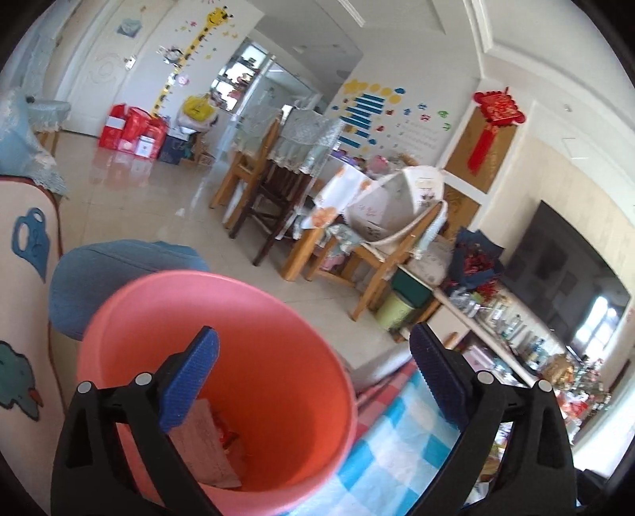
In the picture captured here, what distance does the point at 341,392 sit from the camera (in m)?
0.190

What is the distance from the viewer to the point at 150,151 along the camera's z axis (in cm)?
199.4

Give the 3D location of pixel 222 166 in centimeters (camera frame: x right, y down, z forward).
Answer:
(-141.4, -144.1, 339.4)

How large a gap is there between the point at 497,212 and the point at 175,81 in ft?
11.319

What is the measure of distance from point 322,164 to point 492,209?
1.293 metres

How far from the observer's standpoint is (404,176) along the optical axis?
1180 millimetres

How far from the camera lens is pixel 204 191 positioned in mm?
2107

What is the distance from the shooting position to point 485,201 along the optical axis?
56.12 inches

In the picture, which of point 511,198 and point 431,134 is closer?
point 511,198

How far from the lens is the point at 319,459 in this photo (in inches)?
5.20

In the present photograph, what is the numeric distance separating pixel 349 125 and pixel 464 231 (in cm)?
158.6

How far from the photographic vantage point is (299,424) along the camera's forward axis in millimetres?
194

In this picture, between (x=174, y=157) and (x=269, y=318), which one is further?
(x=174, y=157)

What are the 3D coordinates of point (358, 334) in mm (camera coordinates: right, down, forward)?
(259, 435, 1356)

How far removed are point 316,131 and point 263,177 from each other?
0.479 meters

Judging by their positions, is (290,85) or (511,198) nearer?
(511,198)

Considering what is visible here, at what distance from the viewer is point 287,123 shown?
124.3 centimetres

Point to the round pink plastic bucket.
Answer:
(222, 381)
